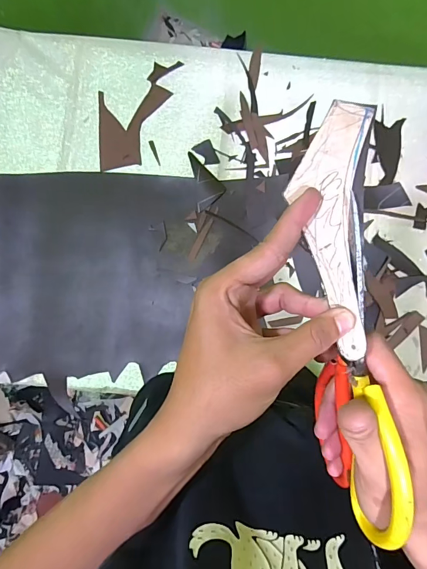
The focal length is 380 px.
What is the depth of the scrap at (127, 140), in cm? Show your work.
Edge pixels: (154, 62), (104, 172)
Physical size ≈ 20.8 cm
Size in pixels = √((154 - 104)² + (172 - 62)²) = 121 px
Depth = focal length × physical size / size in pixels = 380 × 20.8 / 121 = 65.3 cm
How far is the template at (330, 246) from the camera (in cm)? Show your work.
Edge pixels: (354, 102), (345, 359)
Physical size ≈ 16.0 cm
Size in pixels = √((354 - 345)² + (359 - 102)²) = 257 px
Depth = focal length × physical size / size in pixels = 380 × 16.0 / 257 = 23.7 cm
